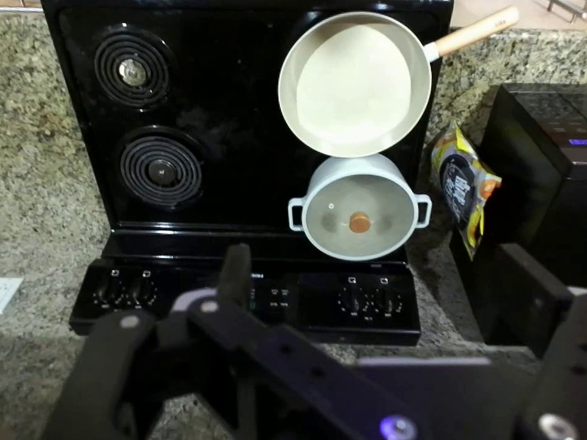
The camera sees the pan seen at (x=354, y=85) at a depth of 0.890 metres.
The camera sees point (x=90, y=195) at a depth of 1.137 metres.
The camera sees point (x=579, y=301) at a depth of 0.123 metres.
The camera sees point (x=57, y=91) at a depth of 0.971 metres.
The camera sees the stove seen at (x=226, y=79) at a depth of 0.899 metres.
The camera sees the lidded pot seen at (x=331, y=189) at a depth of 0.961 metres.
